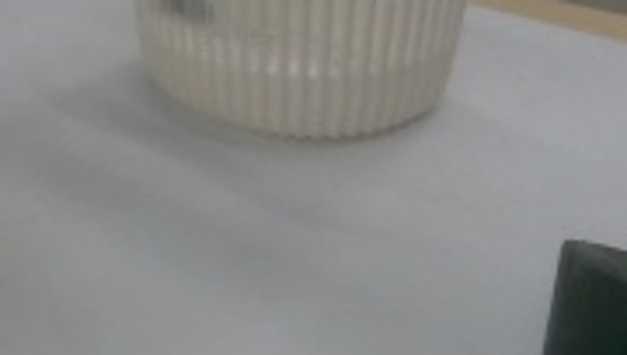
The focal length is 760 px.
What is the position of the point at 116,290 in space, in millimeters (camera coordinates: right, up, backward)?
(-63, -36, -236)

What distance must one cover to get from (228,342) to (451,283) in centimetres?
7.6

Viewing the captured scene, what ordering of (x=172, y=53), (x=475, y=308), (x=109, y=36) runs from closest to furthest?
1. (x=475, y=308)
2. (x=172, y=53)
3. (x=109, y=36)

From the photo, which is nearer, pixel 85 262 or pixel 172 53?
pixel 85 262

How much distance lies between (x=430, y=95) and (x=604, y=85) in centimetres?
9.3

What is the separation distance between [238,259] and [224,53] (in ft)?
0.31

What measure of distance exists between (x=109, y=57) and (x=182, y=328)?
20.3 cm

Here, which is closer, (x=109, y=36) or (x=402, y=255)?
(x=402, y=255)

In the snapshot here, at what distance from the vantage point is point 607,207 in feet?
0.96

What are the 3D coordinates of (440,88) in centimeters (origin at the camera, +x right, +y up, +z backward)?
(5.3, 3.8, -34.4)

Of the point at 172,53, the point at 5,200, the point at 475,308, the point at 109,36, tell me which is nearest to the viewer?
the point at 475,308

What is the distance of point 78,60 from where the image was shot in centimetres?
37.9

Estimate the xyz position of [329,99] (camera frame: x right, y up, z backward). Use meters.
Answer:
(0.005, 0.031, -0.314)

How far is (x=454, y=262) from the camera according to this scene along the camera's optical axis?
0.854 feet

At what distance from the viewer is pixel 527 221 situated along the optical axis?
0.28 m

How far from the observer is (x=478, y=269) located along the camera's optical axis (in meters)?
0.26

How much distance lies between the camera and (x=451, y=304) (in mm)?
244

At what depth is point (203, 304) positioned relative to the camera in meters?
0.23

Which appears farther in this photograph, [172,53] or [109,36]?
[109,36]

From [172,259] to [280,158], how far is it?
3.00 inches

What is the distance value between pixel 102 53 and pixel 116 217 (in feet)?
0.48

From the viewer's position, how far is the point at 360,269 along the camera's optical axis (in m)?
0.26

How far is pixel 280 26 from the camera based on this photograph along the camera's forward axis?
29.8cm
